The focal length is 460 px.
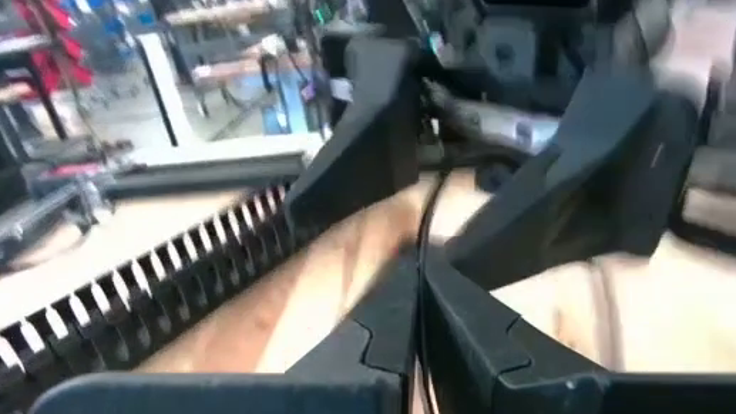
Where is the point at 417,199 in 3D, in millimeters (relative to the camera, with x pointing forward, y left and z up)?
(426, -46, 7)

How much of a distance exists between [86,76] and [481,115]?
426.7 cm

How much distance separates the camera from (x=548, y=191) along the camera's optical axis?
107 mm

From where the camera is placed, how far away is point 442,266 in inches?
3.83

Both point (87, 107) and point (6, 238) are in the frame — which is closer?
point (6, 238)

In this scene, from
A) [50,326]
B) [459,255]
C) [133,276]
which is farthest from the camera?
[133,276]

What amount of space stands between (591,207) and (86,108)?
14.085 ft

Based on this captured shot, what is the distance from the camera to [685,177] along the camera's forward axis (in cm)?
12.7

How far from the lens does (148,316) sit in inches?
11.62

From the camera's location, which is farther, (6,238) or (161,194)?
(161,194)

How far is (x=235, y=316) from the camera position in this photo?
12.50 inches

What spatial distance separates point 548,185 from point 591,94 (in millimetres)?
33

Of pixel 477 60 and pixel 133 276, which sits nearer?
pixel 477 60

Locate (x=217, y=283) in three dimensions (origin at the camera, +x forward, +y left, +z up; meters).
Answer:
(0.329, 0.107, -0.054)

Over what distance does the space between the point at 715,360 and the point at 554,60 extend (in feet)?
0.591

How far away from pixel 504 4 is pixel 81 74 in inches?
167.98

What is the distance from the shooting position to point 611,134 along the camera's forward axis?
0.369ft

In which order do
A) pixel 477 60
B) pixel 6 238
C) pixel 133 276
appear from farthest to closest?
pixel 6 238, pixel 133 276, pixel 477 60

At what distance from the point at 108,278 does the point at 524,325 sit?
31.9 cm

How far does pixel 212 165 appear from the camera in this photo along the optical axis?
558 mm

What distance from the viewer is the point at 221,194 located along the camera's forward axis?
513 millimetres

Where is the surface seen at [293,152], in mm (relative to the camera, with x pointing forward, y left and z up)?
(551, 88, 64)

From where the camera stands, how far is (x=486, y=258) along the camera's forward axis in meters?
0.103
